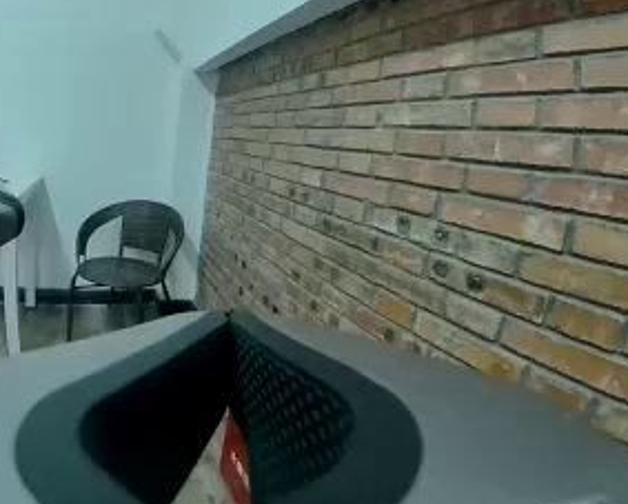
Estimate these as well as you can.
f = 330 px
Question: The spot at pixel [36, 107] is less than 86 centimetres from camera, true?
Answer: no

Question: What's the depth of the spot at pixel [336, 25] in this frame? Give it in cm.
Answer: Looks like 82.7 centimetres.

Question: What's the range from the camera to the spot at pixel [411, 212]? Give it in cm.
Answer: It's 71.9 centimetres away.

Question: What is the depth value of the spot at pixel [487, 340]? Give it in cm.
Answer: Depth: 60.6 centimetres.

Question: Seen from the camera, which is farther off, the spot at pixel [256, 214] or the spot at pixel [373, 232]?
Answer: The more distant is the spot at pixel [256, 214].

